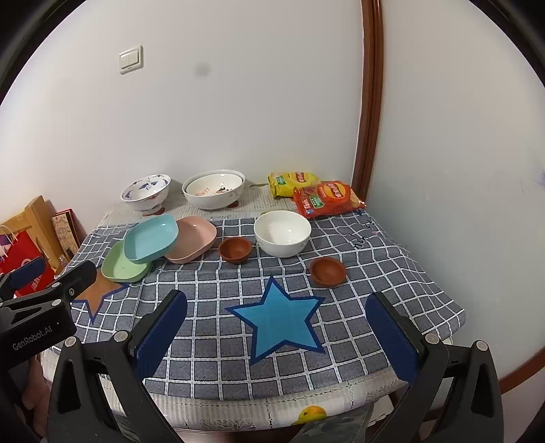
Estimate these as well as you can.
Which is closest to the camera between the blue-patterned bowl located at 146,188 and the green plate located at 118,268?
the green plate

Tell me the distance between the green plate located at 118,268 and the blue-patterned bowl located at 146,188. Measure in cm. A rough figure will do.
35 centimeters

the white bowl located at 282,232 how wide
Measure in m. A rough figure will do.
0.12 meters

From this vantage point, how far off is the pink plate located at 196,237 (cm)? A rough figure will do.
49 centimeters

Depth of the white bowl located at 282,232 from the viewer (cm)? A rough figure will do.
49 centimeters

